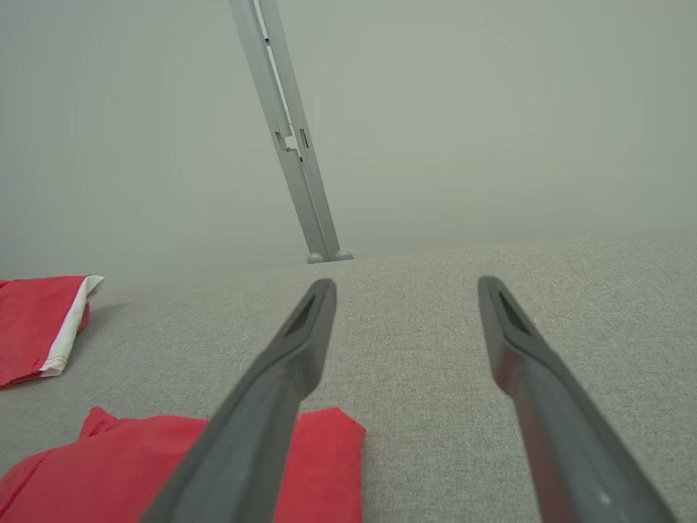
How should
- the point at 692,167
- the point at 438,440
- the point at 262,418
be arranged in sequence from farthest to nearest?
1. the point at 692,167
2. the point at 438,440
3. the point at 262,418

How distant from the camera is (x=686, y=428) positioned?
0.18 metres

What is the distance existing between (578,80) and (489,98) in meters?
0.15

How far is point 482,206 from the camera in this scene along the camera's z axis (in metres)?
0.70

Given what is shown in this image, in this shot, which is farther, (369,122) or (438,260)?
(369,122)

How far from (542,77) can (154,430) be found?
0.70 meters

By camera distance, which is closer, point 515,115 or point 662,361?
point 662,361

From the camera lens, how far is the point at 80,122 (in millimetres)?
794

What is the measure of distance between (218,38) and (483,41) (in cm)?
46.2

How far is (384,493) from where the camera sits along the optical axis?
202 mm

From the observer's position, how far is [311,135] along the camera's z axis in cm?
70.6

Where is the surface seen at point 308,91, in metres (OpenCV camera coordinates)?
(-0.071, -0.311, 0.668)

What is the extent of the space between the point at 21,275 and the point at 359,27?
42.87 inches

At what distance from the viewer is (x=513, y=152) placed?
63.6 cm

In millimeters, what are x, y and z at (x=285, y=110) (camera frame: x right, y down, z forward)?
(-117, -285, 697)

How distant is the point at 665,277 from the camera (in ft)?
0.99

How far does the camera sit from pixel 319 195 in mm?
764

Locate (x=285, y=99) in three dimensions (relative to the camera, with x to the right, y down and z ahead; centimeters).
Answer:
(-11.6, -30.2, 68.6)

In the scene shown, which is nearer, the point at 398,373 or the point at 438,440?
the point at 438,440

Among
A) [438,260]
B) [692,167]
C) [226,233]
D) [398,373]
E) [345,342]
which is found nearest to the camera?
[398,373]

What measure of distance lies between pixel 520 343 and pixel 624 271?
34.1cm

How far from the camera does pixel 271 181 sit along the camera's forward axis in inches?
30.37

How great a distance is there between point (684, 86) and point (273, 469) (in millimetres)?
808
